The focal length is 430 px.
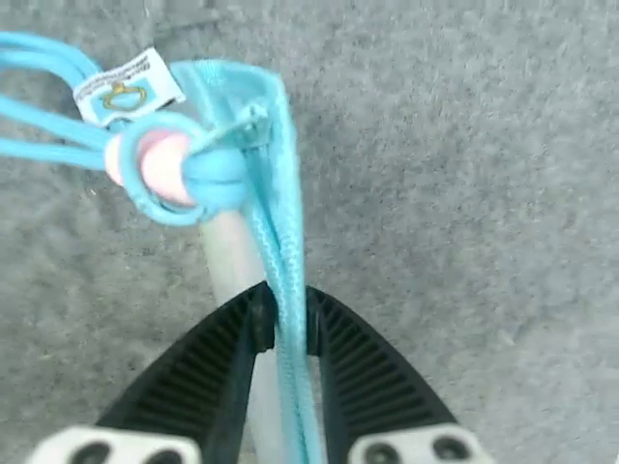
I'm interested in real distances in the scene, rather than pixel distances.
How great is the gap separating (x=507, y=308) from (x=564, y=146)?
0.103 metres

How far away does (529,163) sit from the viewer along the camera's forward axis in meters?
0.236

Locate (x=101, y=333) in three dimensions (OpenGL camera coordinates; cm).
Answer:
(-11.2, -5.2, -22.4)

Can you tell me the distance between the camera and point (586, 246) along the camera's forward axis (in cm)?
26.7

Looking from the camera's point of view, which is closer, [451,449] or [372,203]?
[451,449]

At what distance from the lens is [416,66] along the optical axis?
7.92 inches

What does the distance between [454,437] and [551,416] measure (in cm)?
30.9

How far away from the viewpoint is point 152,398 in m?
0.085

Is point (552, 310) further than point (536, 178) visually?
Yes

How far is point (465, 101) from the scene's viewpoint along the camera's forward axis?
0.213 meters

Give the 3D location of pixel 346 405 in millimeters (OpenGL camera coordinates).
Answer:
(6, -36, -90)

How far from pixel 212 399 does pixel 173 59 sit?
0.468ft

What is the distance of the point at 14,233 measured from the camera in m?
0.195

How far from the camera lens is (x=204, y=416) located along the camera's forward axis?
84mm

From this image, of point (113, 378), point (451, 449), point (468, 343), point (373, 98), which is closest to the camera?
point (451, 449)

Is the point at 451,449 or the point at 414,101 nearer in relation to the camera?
the point at 451,449

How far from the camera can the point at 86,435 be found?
7.3 cm

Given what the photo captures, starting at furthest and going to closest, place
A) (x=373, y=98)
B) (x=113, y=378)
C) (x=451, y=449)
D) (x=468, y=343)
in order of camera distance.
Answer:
(x=468, y=343)
(x=113, y=378)
(x=373, y=98)
(x=451, y=449)

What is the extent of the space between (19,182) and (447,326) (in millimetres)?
237

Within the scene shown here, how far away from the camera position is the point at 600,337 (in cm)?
30.2

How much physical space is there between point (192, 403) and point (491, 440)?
0.309m

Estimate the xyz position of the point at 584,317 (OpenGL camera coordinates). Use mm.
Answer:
(176, -57, -291)

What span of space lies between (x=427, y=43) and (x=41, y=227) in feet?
0.631
